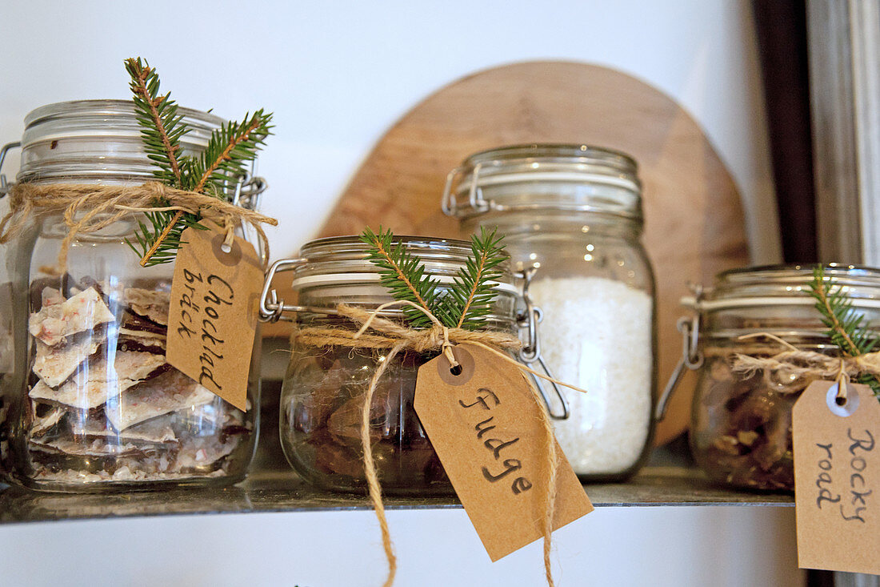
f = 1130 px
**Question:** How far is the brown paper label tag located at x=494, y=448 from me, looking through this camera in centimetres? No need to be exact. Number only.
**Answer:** 46

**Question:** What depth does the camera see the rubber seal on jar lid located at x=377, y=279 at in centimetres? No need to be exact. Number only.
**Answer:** 49

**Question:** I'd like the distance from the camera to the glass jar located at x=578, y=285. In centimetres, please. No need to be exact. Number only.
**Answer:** 56

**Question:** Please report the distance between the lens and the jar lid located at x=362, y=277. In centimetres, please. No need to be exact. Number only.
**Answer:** 49

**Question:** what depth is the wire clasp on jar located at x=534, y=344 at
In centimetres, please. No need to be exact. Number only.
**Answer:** 51

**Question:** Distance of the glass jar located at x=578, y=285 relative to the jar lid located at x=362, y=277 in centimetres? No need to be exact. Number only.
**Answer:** 12

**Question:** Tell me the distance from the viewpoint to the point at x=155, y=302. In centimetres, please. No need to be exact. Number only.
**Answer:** 48

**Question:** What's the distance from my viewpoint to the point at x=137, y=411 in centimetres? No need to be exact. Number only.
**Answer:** 47

